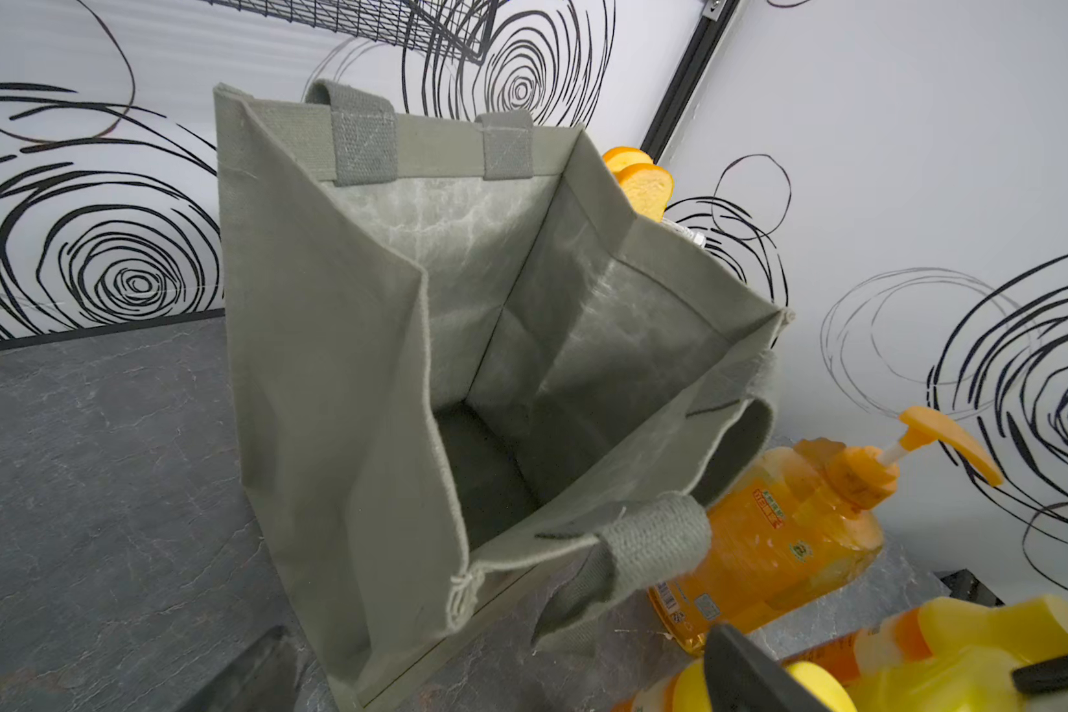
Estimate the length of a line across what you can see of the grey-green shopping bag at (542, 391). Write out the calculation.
Real size: about 30.2 cm
Edges: (235, 410), (773, 378)
Apparent size = sqrt((773 - 235)^2 + (410 - 378)^2) = 539 px
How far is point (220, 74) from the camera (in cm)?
39.9
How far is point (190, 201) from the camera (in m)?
0.451
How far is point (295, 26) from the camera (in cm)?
40.6
